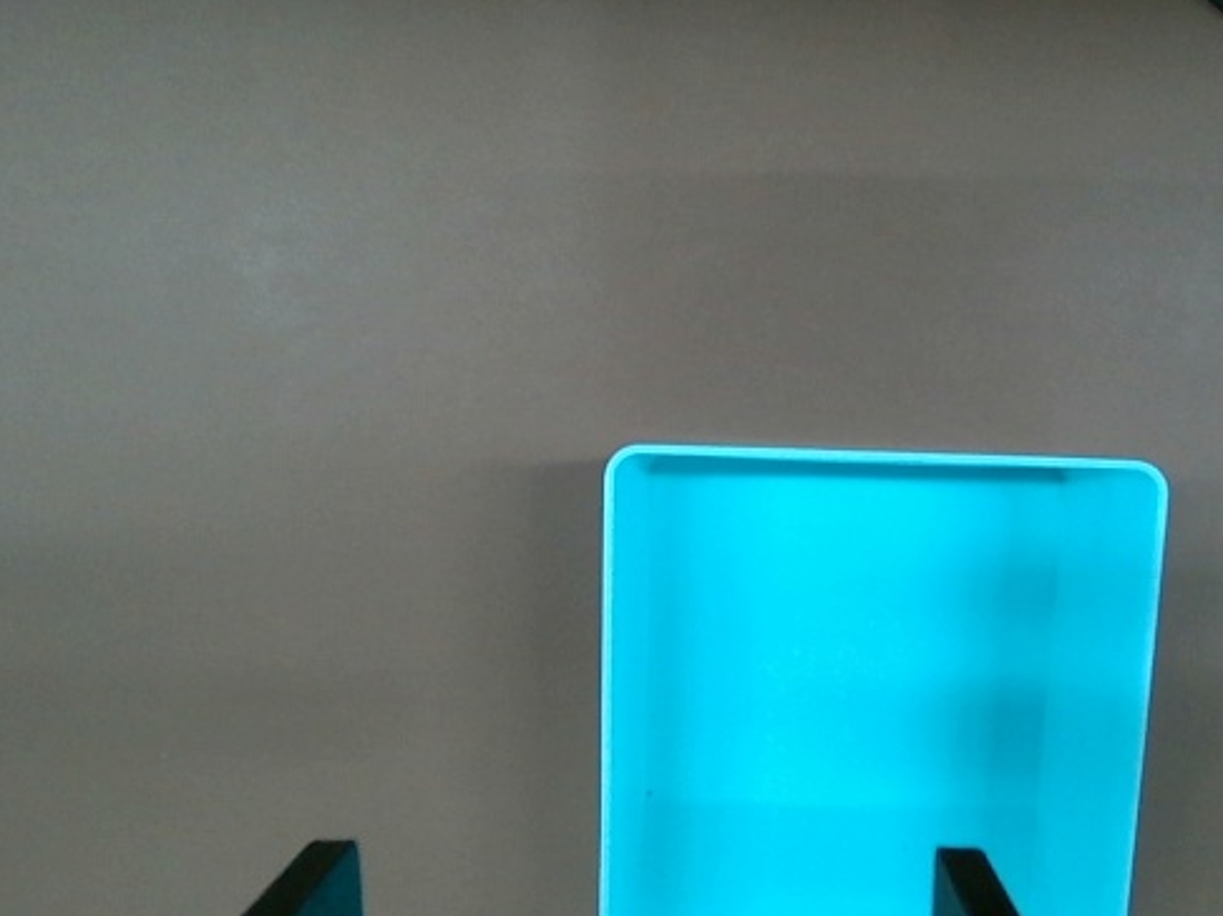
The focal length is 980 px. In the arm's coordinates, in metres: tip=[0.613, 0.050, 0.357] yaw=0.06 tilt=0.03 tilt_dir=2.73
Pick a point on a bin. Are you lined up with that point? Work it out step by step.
Bin: at (879, 748)
Spot straight below the gripper: (709, 554)
Gap right in the image ≈ 0.091 m
Gap up in the image ≈ -0.109 m
Image right, in the arm's axes = (cos(yaw), sin(yaw)) = (cos(0.06), sin(0.06)) = (0.998, 0.060)
Image up, in the arm's axes = (-sin(yaw), cos(yaw)) = (-0.060, 0.998)
Move = gap right · image right + gap up · image up = 0.091 · (0.998, 0.060) + (-0.109) · (-0.060, 0.998) = (0.097, -0.103) m
New position = tip + move = (0.613, 0.050) + (0.097, -0.103) = (0.710, -0.053) m
Distance to move = √(0.097² + (-0.103)²) = 0.141 m
Lined up (within 0.02 m)? 0.141 ≥ 0.02, so no
